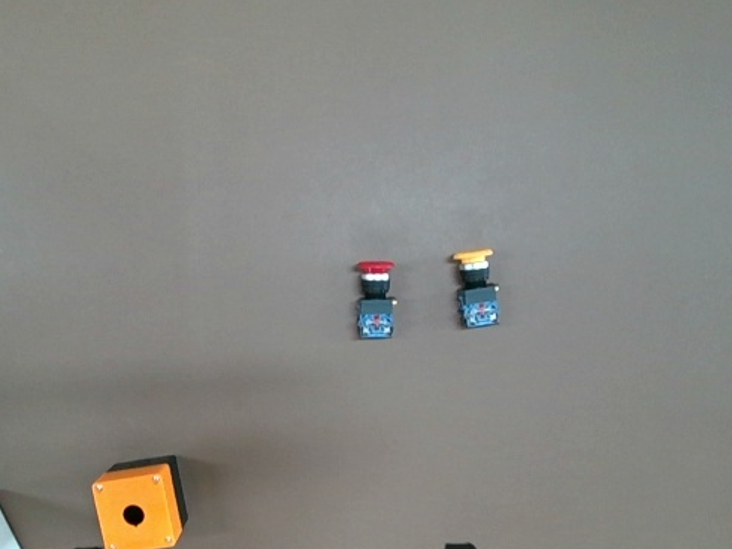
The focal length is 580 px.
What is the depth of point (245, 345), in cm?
61.9
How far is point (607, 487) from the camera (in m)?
0.64
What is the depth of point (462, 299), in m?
0.59
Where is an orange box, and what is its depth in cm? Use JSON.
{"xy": [138, 496], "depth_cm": 57.5}
